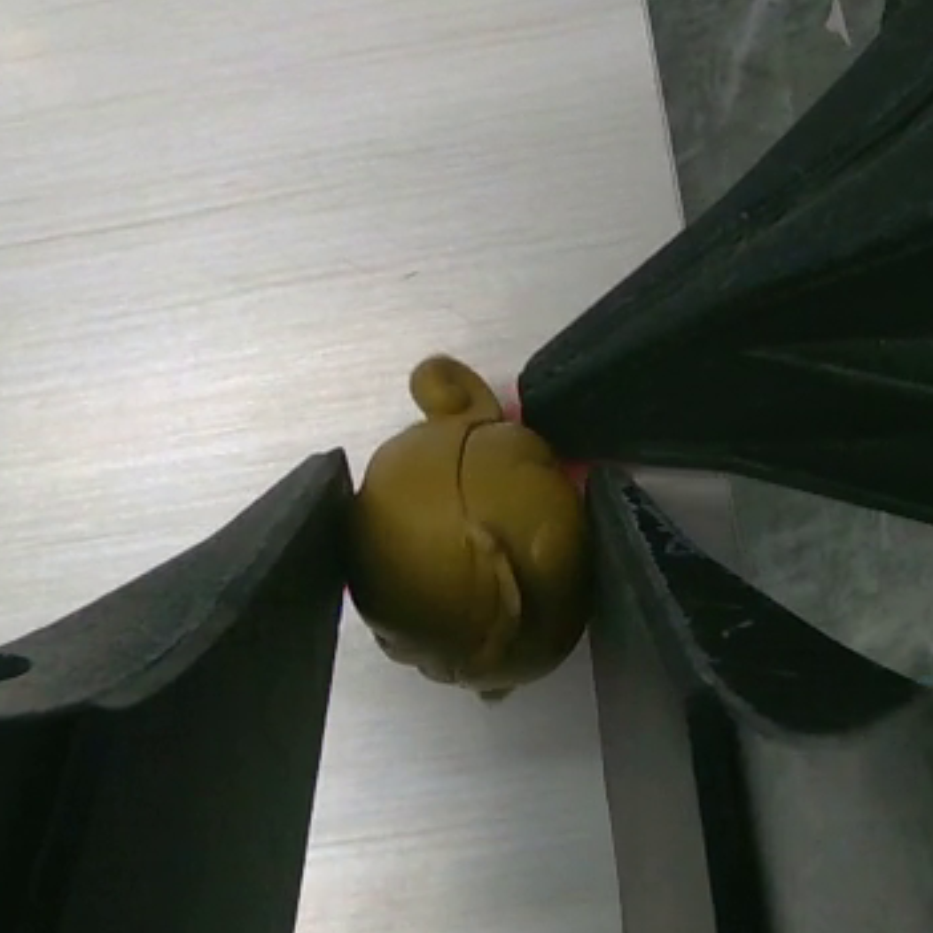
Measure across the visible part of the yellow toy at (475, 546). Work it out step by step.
True size ≈ 3.4 cm
Edge pixels: (417, 667), (532, 431)
Size in pixels = √((532 - 417)² + (667 - 431)²) = 263 px
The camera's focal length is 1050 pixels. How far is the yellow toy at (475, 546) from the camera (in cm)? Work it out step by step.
Distance from the camera = focal length · true size / size in pixels = 1050 · 3.4 / 263 = 13.6 cm
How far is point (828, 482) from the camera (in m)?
0.149
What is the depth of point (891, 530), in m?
0.509
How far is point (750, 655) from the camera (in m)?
0.080
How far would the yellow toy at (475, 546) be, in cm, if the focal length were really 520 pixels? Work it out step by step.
Distance from the camera = focal length · true size / size in pixels = 520 · 3.4 / 263 = 6.7 cm
